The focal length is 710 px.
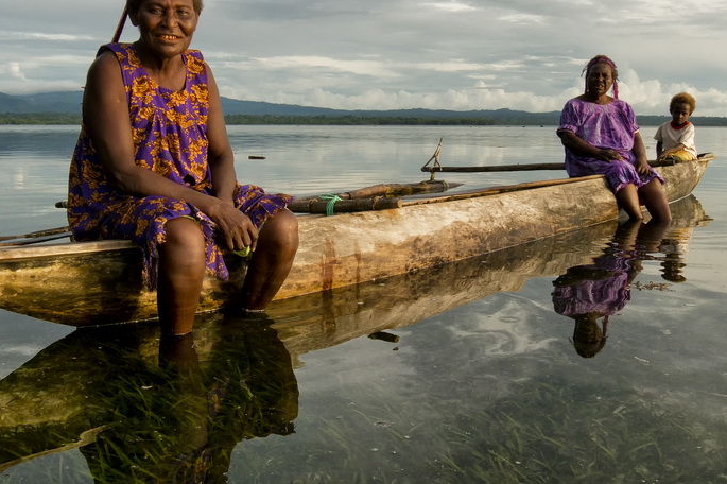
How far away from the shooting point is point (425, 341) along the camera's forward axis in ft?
11.8

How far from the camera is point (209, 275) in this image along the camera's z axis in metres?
3.80

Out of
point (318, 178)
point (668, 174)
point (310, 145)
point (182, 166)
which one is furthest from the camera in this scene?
point (310, 145)

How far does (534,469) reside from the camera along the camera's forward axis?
2251 millimetres

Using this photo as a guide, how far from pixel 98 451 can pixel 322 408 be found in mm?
834

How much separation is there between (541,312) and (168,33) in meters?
2.56

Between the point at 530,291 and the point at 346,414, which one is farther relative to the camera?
the point at 530,291

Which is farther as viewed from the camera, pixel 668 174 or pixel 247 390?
pixel 668 174

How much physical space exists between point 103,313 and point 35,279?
518mm

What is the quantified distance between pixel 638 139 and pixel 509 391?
5817mm

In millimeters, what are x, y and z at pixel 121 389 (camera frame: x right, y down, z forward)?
(-1009, 613, 2897)

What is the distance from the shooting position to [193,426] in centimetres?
256

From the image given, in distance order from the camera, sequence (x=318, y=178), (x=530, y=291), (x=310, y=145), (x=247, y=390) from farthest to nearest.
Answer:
1. (x=310, y=145)
2. (x=318, y=178)
3. (x=530, y=291)
4. (x=247, y=390)

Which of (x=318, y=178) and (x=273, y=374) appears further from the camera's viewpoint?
(x=318, y=178)

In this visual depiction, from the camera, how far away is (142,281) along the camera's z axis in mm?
3485

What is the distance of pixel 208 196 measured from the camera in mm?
3449

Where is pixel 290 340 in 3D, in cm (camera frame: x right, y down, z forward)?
(-38, 50, 362)

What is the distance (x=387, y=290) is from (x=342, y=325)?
829 mm

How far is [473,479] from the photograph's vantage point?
2.19 m

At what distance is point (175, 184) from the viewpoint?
3424 millimetres

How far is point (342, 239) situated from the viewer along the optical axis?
449 cm

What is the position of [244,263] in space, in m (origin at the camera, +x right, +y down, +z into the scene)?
(-0.67, 0.12, 3.93)

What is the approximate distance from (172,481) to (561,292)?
315 centimetres
